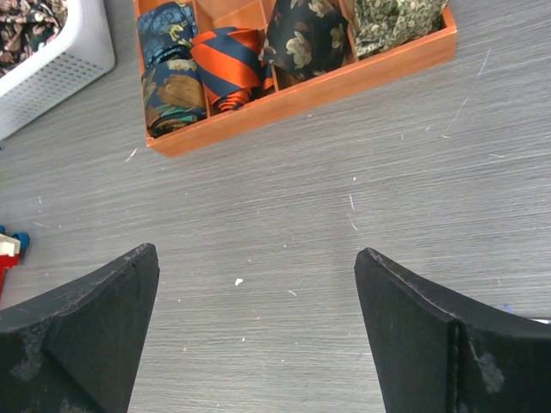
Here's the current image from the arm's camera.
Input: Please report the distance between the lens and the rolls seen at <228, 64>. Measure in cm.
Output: 37.7 centimeters
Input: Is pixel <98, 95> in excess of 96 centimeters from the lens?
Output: no
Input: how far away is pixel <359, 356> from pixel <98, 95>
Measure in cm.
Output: 51.0 centimeters
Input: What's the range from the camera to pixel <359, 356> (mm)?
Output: 360 millimeters
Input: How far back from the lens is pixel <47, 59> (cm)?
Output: 44.8 centimeters
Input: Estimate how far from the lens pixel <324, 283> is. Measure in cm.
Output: 38.5 centimeters
